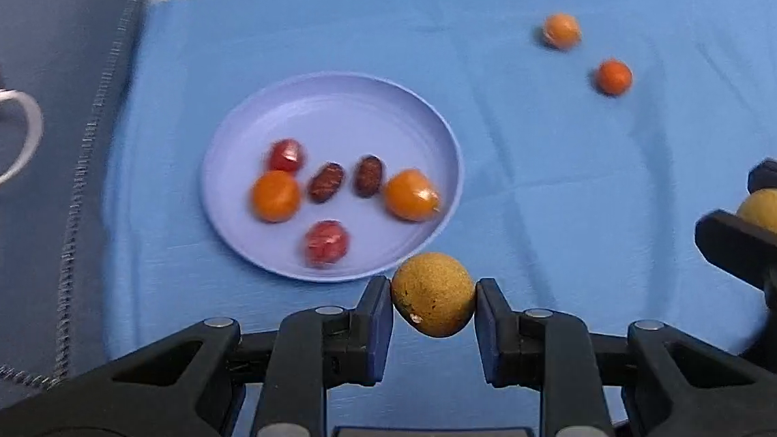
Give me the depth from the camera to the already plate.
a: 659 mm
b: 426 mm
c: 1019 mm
b
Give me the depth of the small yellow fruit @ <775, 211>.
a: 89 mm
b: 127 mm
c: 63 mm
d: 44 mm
b
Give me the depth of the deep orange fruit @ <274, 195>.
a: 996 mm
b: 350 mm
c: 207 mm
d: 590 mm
b
